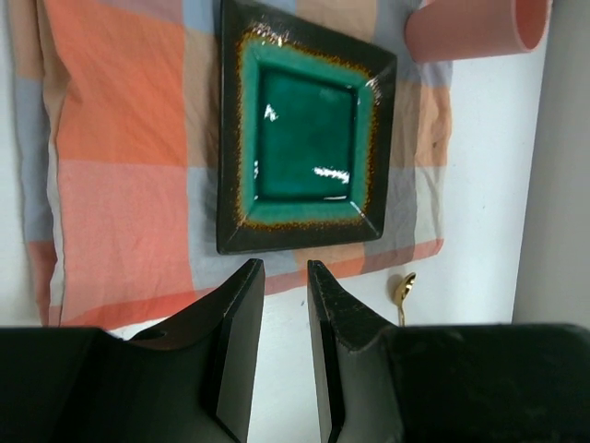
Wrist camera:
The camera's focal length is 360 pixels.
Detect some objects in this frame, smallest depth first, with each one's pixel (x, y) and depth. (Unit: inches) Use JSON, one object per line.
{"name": "plaid cloth", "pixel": [117, 101], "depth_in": 9.7}
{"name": "green square plate", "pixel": [307, 109], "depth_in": 13.7}
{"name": "pink cup", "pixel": [442, 29], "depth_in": 15.2}
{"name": "gold spoon", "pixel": [406, 285], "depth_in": 19.2}

